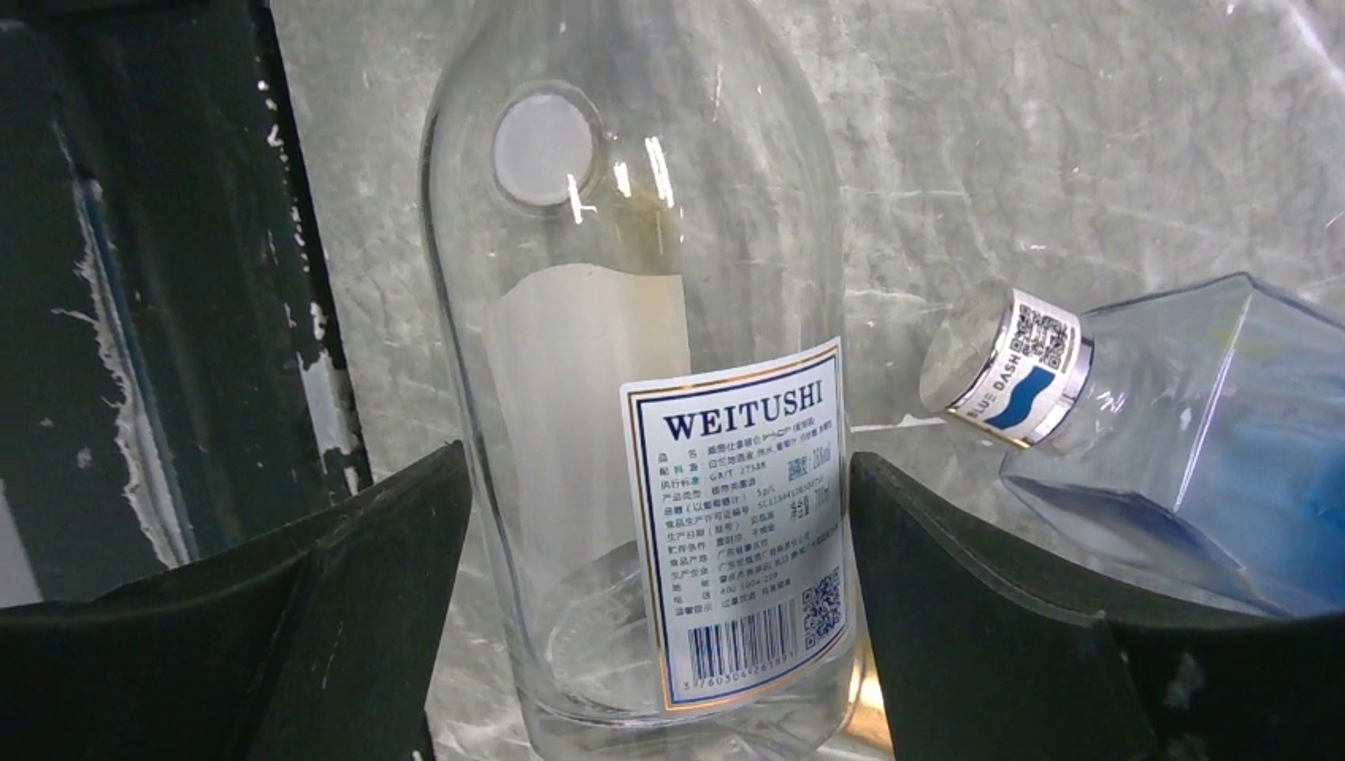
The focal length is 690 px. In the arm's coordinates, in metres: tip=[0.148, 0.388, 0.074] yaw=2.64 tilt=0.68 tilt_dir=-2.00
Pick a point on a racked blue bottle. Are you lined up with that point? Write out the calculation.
Racked blue bottle: at (1160, 400)
Where the gripper would land, going straight down: (658, 463)
Offset right in the picture ≈ 0.103 m
Offset up in the picture ≈ 0.016 m
Picture right, in the arm's axes = (cos(yaw), sin(yaw)) = (cos(2.64), sin(2.64)) = (-0.877, 0.481)
Picture up, in the arm's axes = (-sin(yaw), cos(yaw)) = (-0.481, -0.877)
Move = offset right × picture right + offset up × picture up = 0.103 × (-0.877, 0.481) + 0.016 × (-0.481, -0.877) = (-0.098, 0.036) m
New position = tip + move = (0.148, 0.388) + (-0.098, 0.036) = (0.050, 0.424) m
Distance to move = √((-0.098)² + 0.036²) = 0.104 m
Lined up (within 0.02 m)? 0.104 ≥ 0.02, so no
